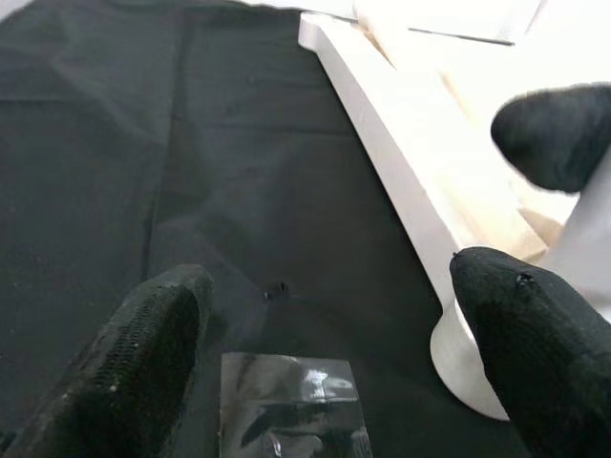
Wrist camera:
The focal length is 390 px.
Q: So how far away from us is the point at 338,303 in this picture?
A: 0.194 m
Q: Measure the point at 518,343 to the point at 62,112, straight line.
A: 0.320 m
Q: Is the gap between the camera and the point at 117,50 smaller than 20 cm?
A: No
